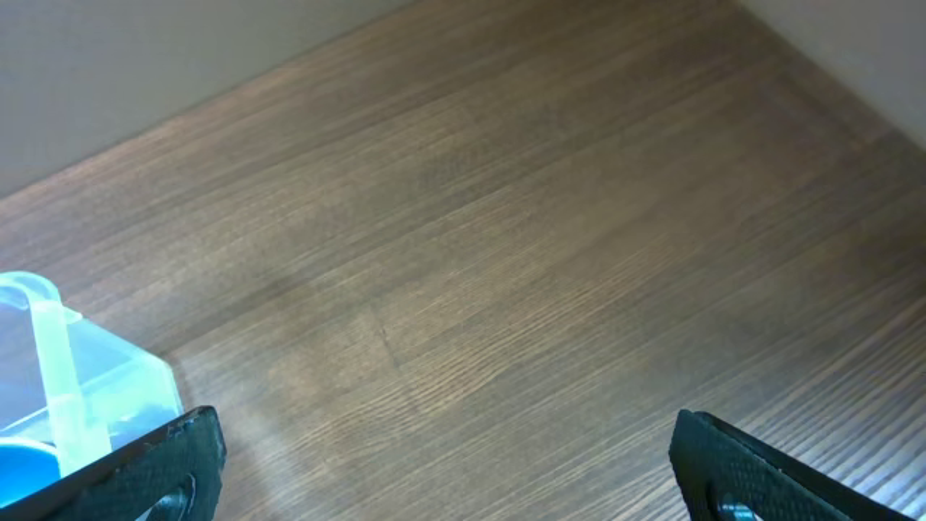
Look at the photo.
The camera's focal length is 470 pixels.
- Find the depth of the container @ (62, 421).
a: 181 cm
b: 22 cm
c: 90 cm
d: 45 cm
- b
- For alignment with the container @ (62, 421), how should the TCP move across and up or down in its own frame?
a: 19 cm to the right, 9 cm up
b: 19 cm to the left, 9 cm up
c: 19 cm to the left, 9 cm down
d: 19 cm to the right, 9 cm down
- c
